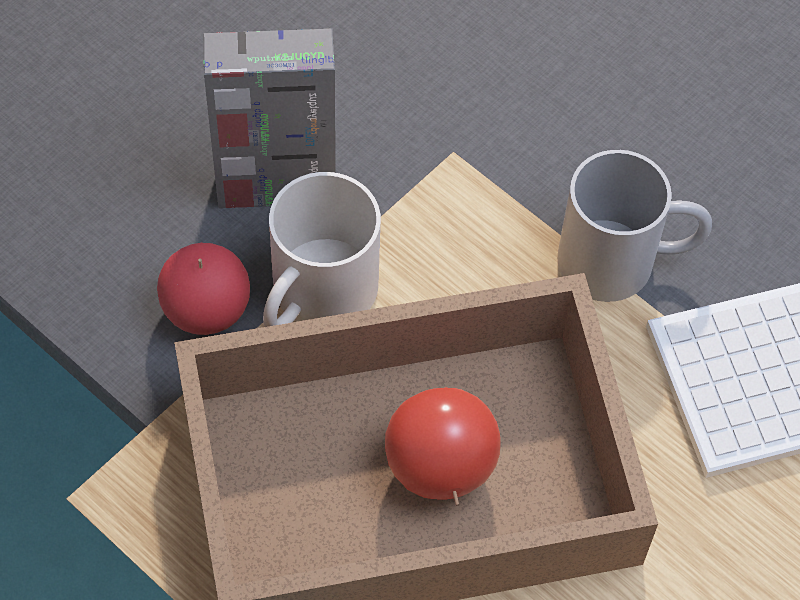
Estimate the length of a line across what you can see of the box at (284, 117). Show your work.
True size ≈ 9.2 cm
Edge pixels: (209, 120), (334, 116)
Size in the image = √((334 − 209)² + (120 − 116)²) = 125 px
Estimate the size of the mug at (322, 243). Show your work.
True size ≈ 10.8 cm
Edge pixels: (320, 317), (325, 172)
Size in the image = √((325 − 320)² + (317 − 172)²) = 145 px
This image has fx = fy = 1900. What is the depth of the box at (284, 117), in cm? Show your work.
Distance from the camera = focal length × true size / size in the image = 1900 × 9.2 / 125 = 139.8 cm
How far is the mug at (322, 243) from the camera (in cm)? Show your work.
Distance from the camera = focal length × true size / size in the image = 1900 × 10.8 / 145 = 141.5 cm
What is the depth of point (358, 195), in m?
1.40
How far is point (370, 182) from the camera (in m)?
1.50
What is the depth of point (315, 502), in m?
1.36
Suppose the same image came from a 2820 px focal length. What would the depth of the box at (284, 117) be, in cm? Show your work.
Distance from the camera = focal length × true size / size in the image = 2820 × 9.2 / 125 = 207.6 cm
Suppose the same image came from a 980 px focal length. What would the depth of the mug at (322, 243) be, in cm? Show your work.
Distance from the camera = focal length × true size / size in the image = 980 × 10.8 / 145 = 73.0 cm
